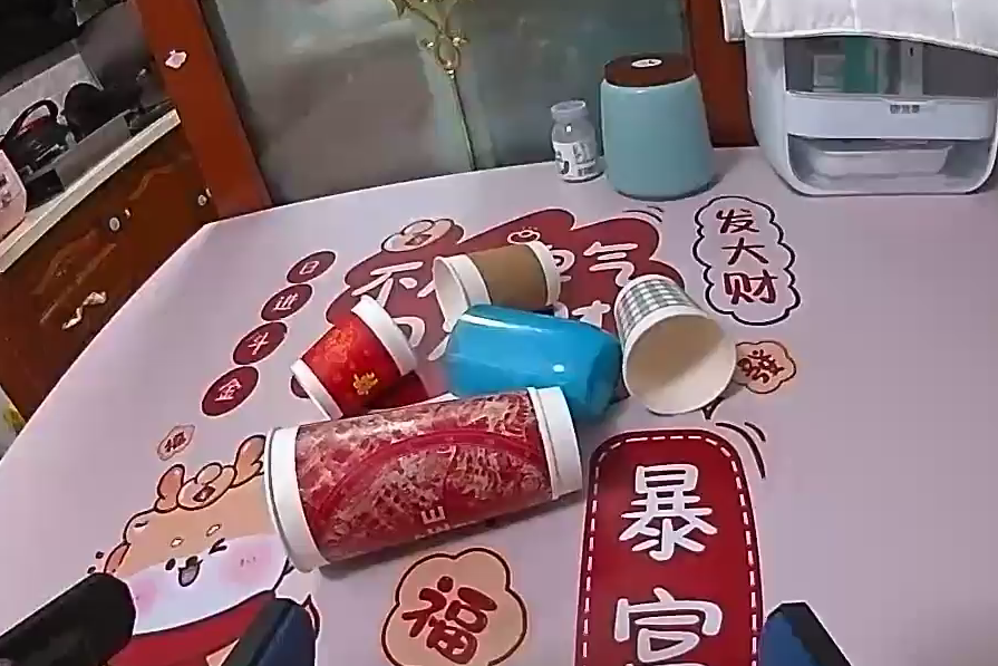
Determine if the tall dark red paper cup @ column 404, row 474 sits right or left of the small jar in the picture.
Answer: left
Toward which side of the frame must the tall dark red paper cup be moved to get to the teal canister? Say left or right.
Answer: right
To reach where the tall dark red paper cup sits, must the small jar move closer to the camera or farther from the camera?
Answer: closer
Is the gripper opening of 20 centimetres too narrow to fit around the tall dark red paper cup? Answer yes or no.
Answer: no
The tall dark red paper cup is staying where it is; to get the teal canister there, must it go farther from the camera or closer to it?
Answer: closer
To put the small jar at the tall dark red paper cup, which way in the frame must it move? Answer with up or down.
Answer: down
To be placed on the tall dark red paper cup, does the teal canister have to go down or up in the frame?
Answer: down
